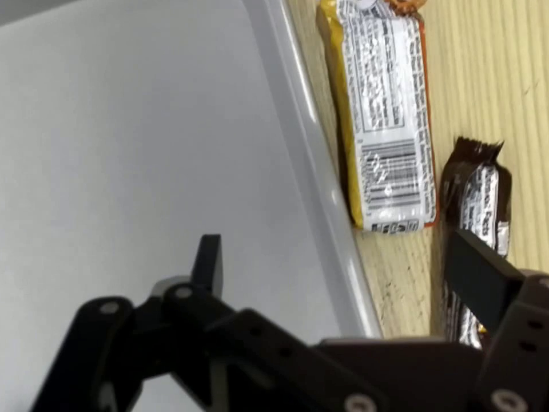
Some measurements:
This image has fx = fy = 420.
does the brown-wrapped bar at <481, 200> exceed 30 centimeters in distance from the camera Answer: no
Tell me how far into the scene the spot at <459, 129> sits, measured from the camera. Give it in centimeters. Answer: I'd say 22.4 centimeters.
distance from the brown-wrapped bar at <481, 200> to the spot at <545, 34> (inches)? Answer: About 3.8 inches.
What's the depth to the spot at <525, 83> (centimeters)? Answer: 22.1 centimeters or so.
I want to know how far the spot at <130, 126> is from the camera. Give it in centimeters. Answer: 22.5 centimeters.
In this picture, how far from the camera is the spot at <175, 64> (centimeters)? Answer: Maybe 22.1 centimeters.
